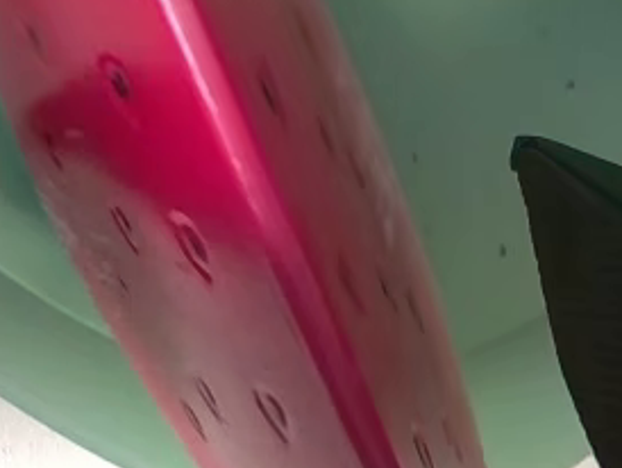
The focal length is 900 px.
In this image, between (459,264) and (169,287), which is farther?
(459,264)

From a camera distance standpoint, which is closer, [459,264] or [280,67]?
[280,67]

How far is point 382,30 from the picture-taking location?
14.4cm

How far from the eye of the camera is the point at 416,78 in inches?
5.81

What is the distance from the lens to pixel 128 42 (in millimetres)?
82

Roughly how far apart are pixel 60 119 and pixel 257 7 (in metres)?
0.03

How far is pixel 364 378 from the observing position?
9.1cm

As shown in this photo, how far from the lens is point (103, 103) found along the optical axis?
0.303 ft

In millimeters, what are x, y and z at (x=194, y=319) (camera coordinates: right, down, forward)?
(-14, 10, 104)

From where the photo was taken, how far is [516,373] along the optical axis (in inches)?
6.81

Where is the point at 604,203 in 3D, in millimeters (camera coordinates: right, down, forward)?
(33, -4, 107)

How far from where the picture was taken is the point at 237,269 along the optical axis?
90 mm

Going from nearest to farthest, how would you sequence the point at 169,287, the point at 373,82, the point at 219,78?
the point at 219,78 < the point at 169,287 < the point at 373,82

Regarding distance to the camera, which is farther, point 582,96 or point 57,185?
point 582,96

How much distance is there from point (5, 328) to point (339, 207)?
82 millimetres

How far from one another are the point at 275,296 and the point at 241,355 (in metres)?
0.01

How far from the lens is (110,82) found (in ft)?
0.29

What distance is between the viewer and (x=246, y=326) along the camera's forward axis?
0.312 ft

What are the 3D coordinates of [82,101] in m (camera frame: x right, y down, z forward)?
(-0.025, -0.015, 0.096)

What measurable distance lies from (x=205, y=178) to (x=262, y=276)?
11mm

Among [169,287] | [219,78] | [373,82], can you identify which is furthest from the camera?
[373,82]
